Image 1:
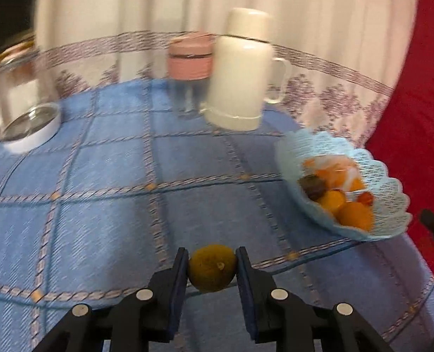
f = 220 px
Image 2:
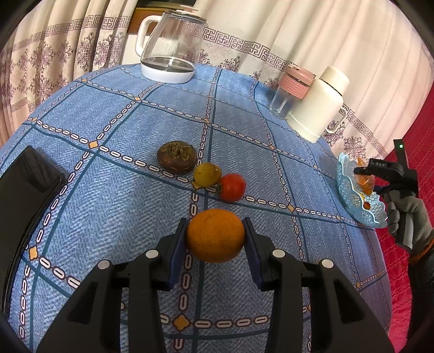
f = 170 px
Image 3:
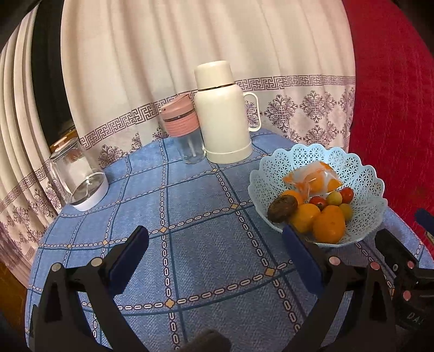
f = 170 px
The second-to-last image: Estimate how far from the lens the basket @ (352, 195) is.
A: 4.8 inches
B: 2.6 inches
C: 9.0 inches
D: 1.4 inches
C
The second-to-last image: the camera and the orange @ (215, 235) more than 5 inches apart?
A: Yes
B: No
B
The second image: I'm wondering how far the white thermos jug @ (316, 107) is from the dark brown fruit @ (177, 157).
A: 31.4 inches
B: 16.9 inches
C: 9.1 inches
B
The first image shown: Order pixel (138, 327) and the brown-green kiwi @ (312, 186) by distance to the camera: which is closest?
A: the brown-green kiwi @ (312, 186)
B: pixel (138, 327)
B
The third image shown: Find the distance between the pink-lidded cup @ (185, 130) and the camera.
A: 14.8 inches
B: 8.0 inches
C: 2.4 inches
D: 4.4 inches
A
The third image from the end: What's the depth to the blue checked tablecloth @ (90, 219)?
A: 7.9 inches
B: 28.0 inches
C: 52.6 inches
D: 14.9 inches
A
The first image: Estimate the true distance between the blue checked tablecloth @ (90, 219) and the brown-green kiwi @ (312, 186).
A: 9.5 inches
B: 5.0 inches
A
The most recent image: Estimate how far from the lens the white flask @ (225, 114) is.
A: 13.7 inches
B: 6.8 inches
A
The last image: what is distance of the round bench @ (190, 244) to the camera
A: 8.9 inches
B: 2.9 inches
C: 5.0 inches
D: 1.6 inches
A
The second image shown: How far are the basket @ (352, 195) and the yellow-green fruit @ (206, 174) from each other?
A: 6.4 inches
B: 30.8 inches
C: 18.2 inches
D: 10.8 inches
D
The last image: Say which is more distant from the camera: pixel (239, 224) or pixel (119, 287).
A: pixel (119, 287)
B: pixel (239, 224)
B
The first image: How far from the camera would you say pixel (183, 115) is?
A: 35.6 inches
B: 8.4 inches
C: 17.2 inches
C
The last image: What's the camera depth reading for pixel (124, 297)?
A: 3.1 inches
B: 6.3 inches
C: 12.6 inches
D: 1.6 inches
B
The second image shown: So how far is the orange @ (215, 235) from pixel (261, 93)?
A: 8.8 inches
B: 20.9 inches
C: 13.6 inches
B
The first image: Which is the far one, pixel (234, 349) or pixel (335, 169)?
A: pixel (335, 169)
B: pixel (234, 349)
A
